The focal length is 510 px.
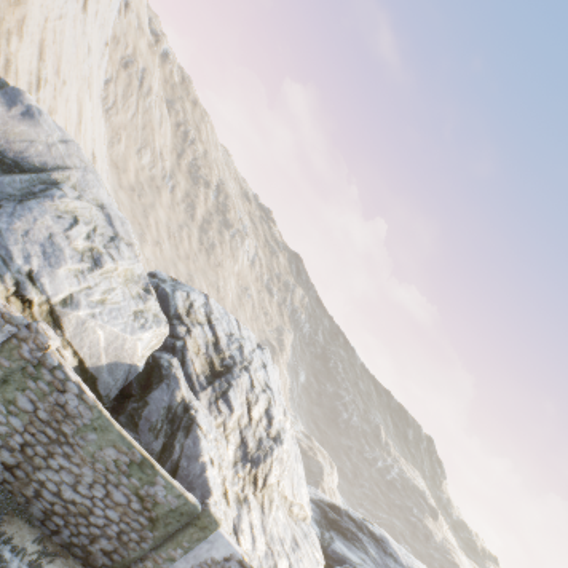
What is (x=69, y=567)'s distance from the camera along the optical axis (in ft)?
41.5

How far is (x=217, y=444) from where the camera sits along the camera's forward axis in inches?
711

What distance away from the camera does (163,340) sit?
18.7 metres

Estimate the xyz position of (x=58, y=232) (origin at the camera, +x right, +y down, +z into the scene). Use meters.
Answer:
(-5.95, -1.23, 15.14)

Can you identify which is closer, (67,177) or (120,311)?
(120,311)

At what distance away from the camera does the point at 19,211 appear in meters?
14.4

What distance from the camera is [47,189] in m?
16.2

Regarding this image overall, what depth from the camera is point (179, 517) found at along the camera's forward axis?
13.4 metres

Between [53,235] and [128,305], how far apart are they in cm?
294

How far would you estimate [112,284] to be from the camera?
1633cm

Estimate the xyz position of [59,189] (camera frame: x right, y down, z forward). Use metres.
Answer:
(-6.36, -2.58, 16.49)

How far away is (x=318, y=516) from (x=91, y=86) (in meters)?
54.6

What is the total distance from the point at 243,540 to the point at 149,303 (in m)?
9.22

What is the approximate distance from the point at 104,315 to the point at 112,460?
4.26 m

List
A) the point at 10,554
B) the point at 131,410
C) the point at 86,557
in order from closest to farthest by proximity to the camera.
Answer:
the point at 10,554 < the point at 86,557 < the point at 131,410

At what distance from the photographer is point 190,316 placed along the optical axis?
2267 cm

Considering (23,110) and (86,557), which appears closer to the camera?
(86,557)

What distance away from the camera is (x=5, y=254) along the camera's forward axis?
527 inches

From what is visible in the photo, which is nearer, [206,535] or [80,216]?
[206,535]

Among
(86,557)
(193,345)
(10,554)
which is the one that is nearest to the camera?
(10,554)

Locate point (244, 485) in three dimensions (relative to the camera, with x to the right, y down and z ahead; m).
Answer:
(-1.54, 8.46, 20.66)

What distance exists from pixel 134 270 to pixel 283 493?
1477cm

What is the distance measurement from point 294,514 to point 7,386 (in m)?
19.7
